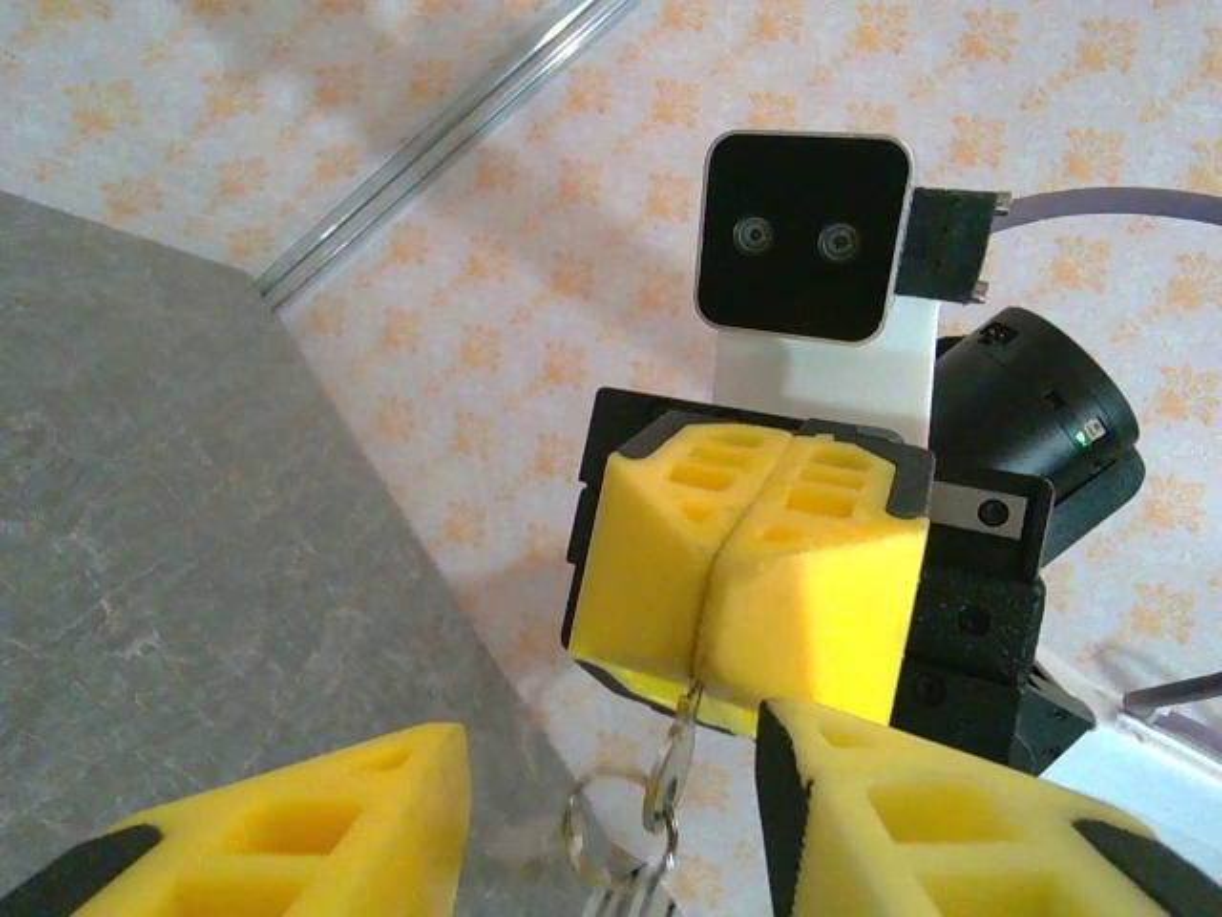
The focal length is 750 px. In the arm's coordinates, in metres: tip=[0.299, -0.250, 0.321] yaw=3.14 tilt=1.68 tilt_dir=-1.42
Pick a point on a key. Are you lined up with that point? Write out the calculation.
Key: at (688, 698)
Going straight down, the gripper lands at: (611, 738)
Error right in the picture ≈ 0.002 m
Error up in the picture ≈ 0.003 m
Picture right, in the arm's axes = (cos(yaw), sin(yaw)) = (cos(3.14), sin(3.14)) = (-1.000, 0.002)
Picture up, in the arm's axes = (-sin(yaw), cos(yaw)) = (-0.002, -1.000)
Move = error right * picture right + error up * picture up = 0.002 * (-1.000, 0.002) + 0.003 * (-0.002, -1.000) = (-0.002, -0.003) m
New position = tip + move = (0.299, -0.250) + (-0.002, -0.003) = (0.297, -0.253) m
Distance to move = sqrt((-0.002)^2 + (-0.003)^2) = 0.004 m
Lined up (within 0.02 m)? 0.004 < 0.02, so yes
